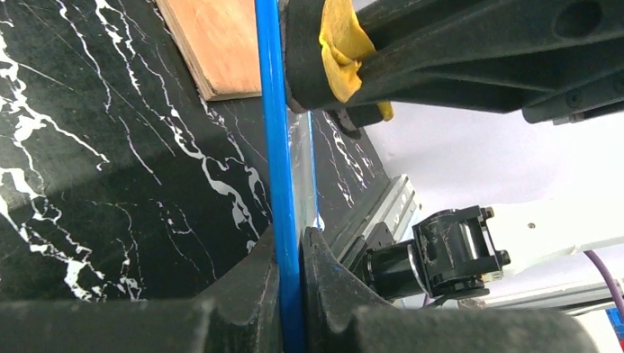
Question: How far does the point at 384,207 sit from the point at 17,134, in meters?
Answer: 0.483 m

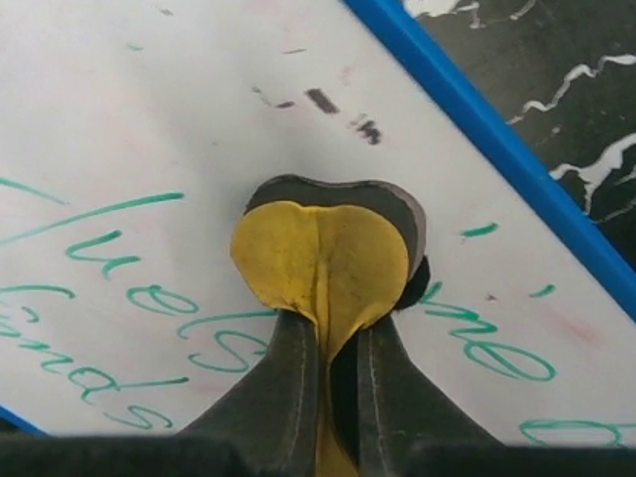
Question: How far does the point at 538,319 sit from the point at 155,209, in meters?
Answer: 0.089 m

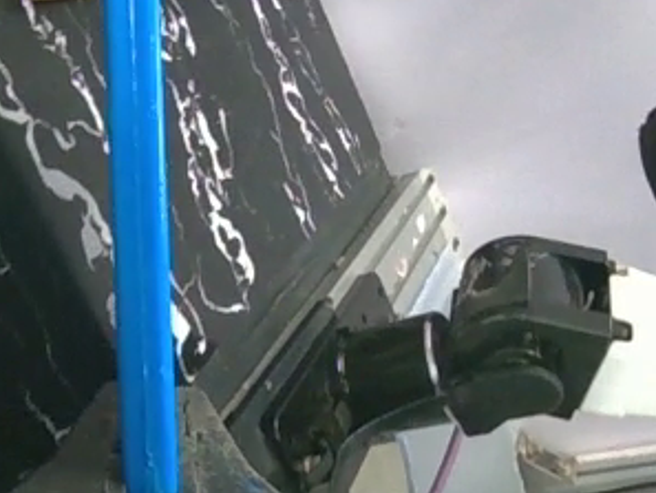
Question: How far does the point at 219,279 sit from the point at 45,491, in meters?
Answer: 0.384 m

